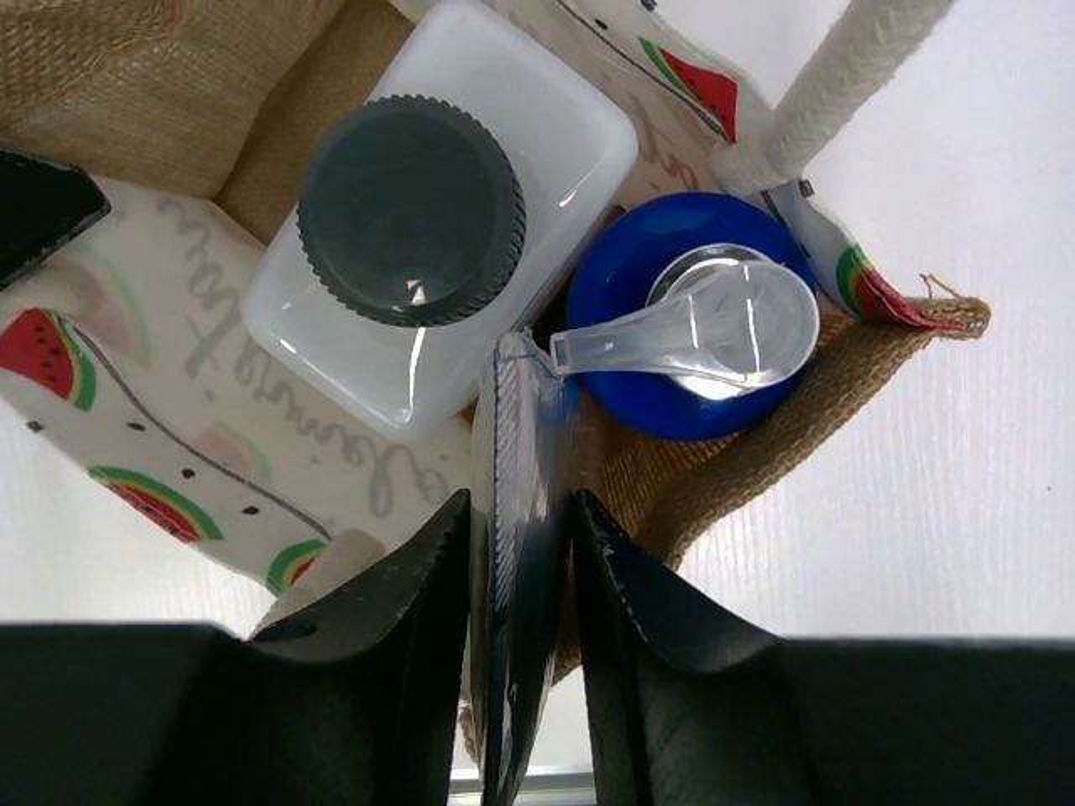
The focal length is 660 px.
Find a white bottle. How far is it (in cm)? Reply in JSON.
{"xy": [378, 239], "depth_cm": 9.9}
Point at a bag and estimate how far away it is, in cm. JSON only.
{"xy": [188, 99], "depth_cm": 18.1}
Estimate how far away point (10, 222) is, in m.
0.15
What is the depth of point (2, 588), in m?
0.30
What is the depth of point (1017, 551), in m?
0.28
